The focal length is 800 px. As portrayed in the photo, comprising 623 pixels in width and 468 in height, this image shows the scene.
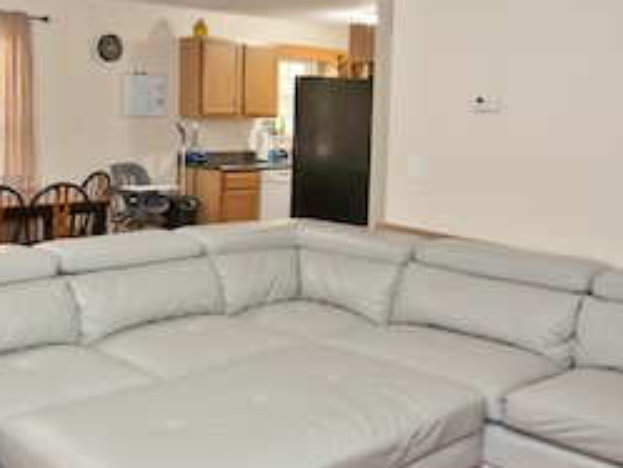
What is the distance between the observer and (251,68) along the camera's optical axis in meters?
7.94

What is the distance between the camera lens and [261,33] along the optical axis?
328 inches

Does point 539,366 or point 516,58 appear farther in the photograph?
point 516,58

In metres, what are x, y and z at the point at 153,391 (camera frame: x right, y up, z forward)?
(-0.53, -0.53, 2.68)

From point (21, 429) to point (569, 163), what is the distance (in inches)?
111

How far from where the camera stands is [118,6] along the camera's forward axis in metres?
6.91

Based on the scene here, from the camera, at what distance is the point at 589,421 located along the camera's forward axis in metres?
2.92

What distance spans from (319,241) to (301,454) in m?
1.94

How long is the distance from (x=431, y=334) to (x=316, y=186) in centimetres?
302

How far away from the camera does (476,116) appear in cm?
430

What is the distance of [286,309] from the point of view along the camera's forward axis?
12.9ft

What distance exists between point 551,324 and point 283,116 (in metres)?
5.78

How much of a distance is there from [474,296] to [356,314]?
565 mm

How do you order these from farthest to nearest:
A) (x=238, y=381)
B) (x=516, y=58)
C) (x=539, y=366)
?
(x=516, y=58) → (x=539, y=366) → (x=238, y=381)

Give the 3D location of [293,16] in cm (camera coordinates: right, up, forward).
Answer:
(-20, 223, 818)

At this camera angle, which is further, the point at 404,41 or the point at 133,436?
the point at 404,41

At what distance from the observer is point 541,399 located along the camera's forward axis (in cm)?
305

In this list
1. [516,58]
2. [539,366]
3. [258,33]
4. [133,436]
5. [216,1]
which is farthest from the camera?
[258,33]

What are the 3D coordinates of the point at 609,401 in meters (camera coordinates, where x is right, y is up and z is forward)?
(0.96, -0.55, 3.01)

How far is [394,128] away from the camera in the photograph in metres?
4.60

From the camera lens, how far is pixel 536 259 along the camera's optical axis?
12.2 feet

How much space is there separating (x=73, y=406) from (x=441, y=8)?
2.90 metres
